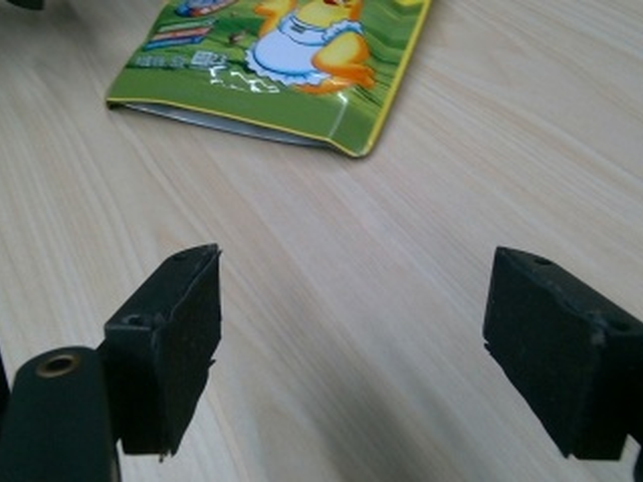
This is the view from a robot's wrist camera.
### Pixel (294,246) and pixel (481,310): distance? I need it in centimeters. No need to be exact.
About 7 cm.

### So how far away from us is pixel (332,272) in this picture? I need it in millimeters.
Around 158 mm.

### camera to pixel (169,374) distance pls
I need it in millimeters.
Pixel (169,374) sits about 70 mm away.

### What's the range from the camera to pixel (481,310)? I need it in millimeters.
Estimated at 145 mm.

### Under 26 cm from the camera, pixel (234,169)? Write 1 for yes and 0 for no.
1

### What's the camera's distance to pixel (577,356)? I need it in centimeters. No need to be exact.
Roughly 7 cm.

